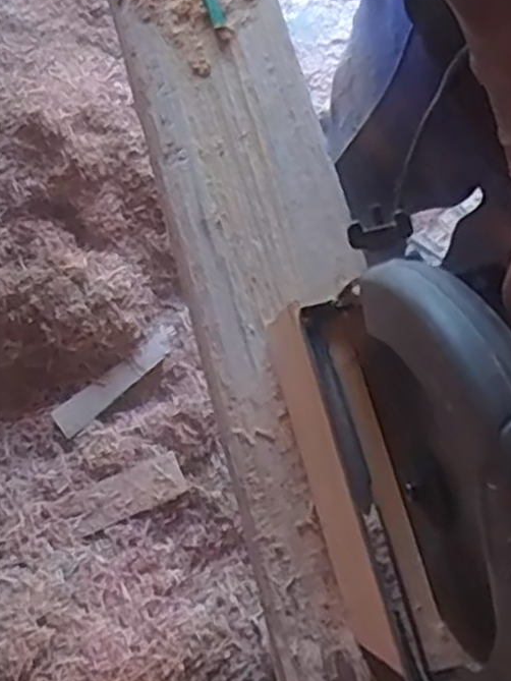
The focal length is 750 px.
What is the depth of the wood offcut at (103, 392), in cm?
120.1
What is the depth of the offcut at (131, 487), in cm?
112.9
